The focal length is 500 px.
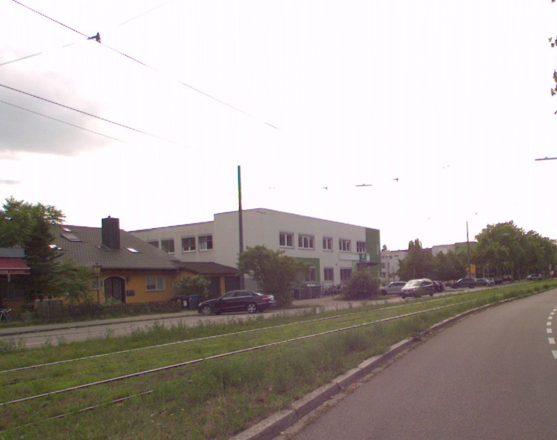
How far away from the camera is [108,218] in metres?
44.6

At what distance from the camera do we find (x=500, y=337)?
10962mm

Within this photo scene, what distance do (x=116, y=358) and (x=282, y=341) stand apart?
3797 mm

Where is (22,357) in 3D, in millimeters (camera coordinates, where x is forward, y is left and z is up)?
(11940, 5590, -3099)

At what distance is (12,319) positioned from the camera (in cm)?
3164

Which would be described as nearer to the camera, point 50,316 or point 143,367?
point 143,367

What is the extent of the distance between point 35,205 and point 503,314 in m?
29.5

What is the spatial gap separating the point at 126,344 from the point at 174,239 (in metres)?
45.4

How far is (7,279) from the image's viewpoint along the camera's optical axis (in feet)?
101

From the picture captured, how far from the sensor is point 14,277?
34.9m

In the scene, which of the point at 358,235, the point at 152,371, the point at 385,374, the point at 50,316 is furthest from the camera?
the point at 358,235

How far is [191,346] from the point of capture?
12.9m

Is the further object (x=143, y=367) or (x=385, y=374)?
(x=143, y=367)

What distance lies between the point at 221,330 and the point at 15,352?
565 cm

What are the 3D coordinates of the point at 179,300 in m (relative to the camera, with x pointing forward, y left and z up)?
(37.43, 6.87, -5.85)

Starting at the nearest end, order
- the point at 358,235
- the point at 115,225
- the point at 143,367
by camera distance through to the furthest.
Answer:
1. the point at 143,367
2. the point at 115,225
3. the point at 358,235

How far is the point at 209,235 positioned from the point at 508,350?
47838 mm

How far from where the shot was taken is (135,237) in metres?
51.0

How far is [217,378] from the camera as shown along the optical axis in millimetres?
7045

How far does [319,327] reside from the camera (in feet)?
54.1

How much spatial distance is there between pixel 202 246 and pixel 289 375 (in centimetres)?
5140

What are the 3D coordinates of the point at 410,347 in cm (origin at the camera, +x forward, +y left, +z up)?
(990, -281, -263)
